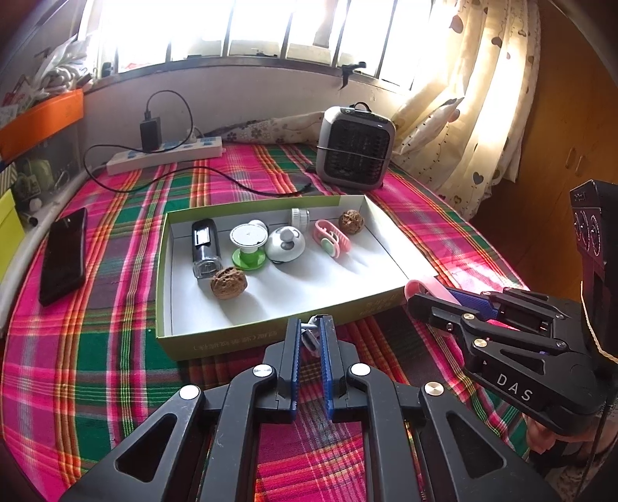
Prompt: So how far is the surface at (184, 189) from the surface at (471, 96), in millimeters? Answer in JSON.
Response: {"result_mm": 817}

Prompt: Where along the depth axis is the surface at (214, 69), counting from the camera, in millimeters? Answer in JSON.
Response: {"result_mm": 376}

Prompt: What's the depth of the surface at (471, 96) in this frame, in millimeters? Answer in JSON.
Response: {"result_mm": 468}

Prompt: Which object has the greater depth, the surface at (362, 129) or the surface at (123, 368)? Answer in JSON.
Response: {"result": "surface at (362, 129)"}

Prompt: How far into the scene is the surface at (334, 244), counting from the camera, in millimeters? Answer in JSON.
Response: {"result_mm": 242}

